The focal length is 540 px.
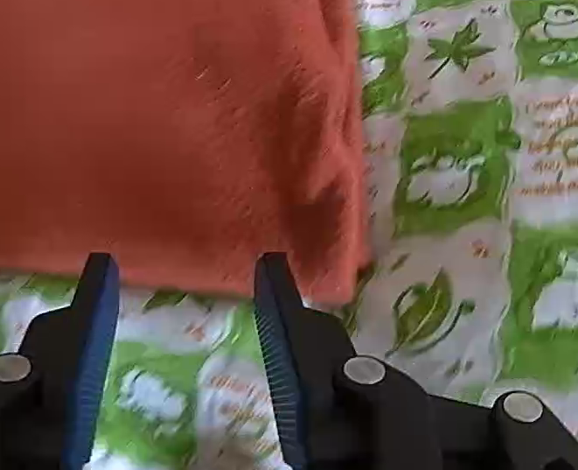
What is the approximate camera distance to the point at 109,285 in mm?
104

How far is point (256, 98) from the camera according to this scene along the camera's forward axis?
0.17 meters

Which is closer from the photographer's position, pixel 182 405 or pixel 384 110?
pixel 182 405

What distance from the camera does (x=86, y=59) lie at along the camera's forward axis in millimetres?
189

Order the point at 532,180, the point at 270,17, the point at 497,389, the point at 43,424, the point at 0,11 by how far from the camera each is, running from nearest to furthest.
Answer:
the point at 43,424
the point at 497,389
the point at 532,180
the point at 270,17
the point at 0,11

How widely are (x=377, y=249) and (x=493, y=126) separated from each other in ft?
0.18

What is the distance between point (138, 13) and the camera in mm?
191

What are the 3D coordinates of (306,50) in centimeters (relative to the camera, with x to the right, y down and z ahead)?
(0.7, -5.8, 16.5)

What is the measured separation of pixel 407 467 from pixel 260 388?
8.8 cm

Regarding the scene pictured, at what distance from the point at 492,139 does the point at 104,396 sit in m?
0.15

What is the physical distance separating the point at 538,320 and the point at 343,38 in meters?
0.11

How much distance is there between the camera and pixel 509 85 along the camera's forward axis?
6.63 inches

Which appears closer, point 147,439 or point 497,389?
point 497,389

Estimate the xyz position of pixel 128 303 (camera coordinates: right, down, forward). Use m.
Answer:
(-0.051, 0.023, 0.169)

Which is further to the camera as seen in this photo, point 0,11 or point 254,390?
point 0,11

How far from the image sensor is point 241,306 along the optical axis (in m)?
0.16

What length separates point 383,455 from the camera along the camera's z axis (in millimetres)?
68

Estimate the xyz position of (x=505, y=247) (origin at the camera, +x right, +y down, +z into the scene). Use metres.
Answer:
(0.063, 0.006, 0.147)

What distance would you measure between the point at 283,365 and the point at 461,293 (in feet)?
0.24

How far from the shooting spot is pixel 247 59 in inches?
6.67

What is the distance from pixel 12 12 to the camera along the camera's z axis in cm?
21.2

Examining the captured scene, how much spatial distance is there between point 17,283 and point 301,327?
0.13 metres

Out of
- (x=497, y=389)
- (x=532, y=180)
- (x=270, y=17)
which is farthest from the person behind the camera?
(x=270, y=17)
